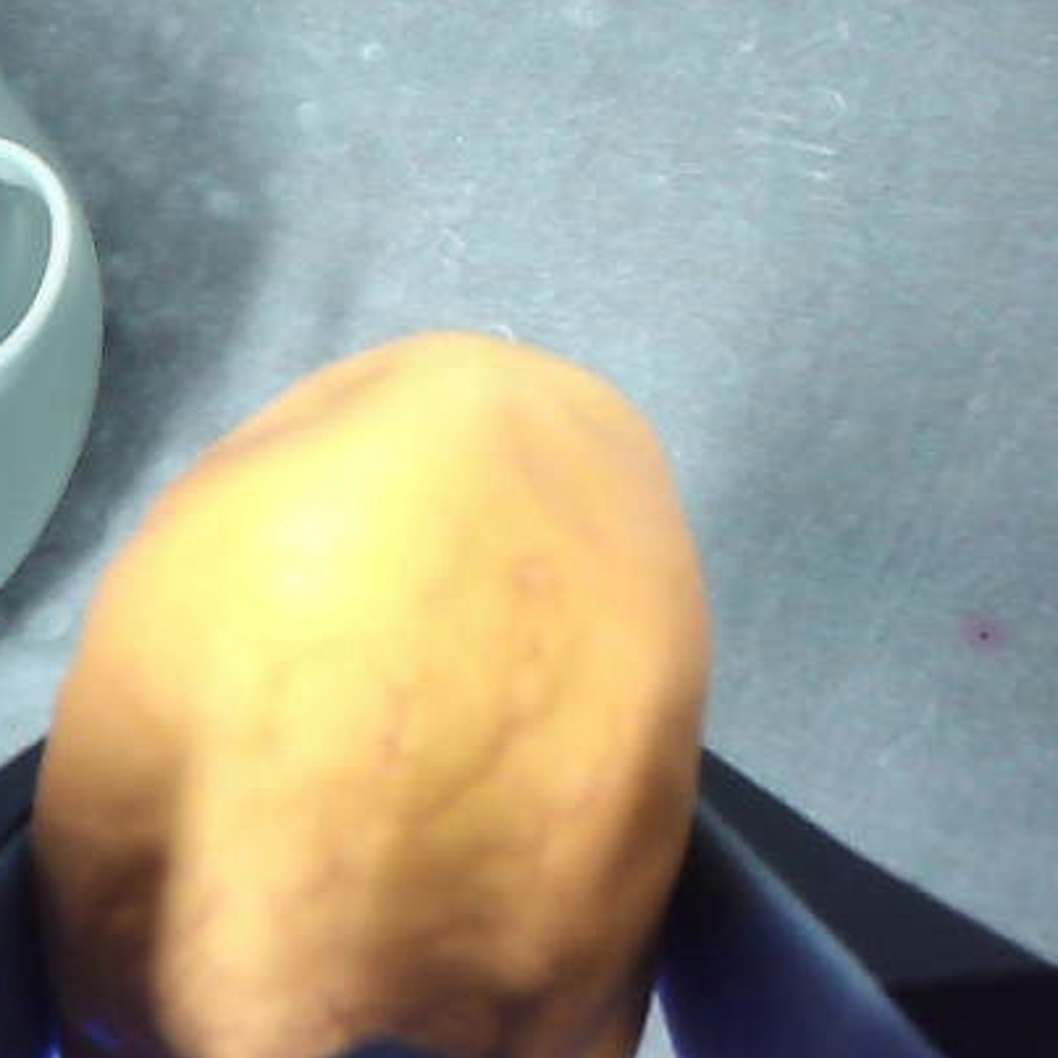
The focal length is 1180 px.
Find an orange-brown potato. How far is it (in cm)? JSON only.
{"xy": [384, 752], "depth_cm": 9.0}
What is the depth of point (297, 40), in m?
0.427
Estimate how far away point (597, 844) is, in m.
0.098
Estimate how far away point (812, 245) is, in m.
0.371
